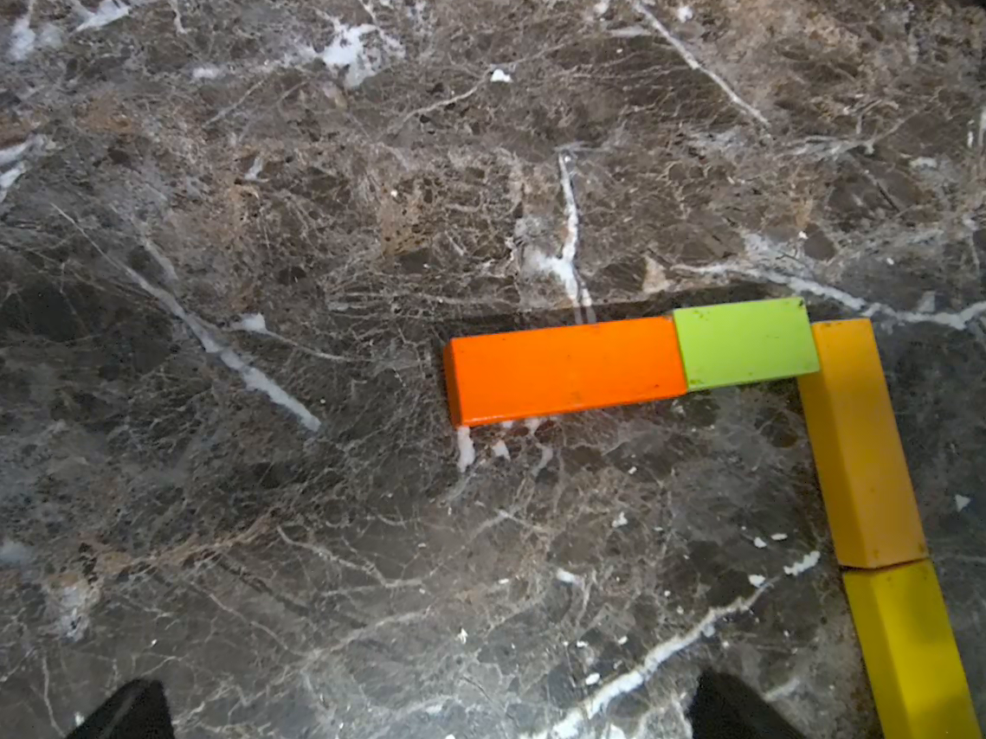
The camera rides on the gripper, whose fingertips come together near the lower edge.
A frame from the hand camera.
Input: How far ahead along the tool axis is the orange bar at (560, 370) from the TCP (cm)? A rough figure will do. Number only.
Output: 13
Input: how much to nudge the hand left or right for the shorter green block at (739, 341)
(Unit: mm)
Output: right: 124
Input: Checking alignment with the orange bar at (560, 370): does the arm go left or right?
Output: right
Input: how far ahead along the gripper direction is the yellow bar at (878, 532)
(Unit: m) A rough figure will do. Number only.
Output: 0.11
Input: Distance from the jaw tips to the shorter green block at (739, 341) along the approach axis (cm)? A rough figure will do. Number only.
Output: 14
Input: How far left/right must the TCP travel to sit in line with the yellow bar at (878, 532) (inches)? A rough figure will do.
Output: right: 7
